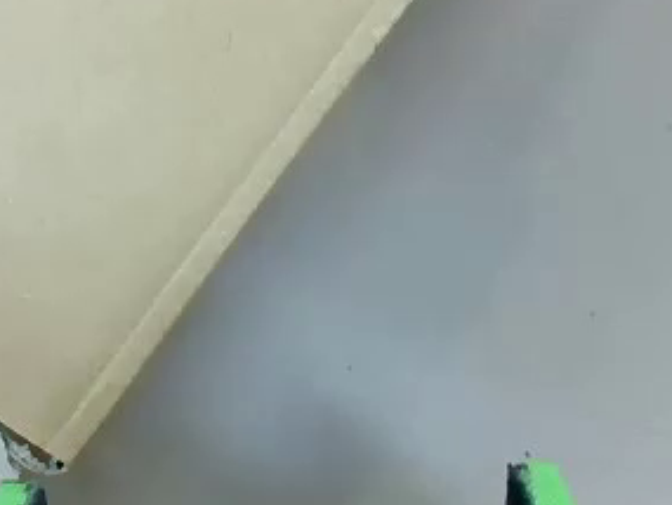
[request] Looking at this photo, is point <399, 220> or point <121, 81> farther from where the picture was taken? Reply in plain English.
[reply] Point <399, 220> is further away.
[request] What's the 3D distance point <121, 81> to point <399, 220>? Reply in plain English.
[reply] ~14.6cm
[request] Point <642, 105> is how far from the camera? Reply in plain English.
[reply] Roughly 30.3cm from the viewpoint.
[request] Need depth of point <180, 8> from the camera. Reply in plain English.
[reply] About 14.3cm.
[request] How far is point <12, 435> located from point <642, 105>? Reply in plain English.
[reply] roughly 25.3cm
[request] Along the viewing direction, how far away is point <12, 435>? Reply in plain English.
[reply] The depth is 13.7cm.
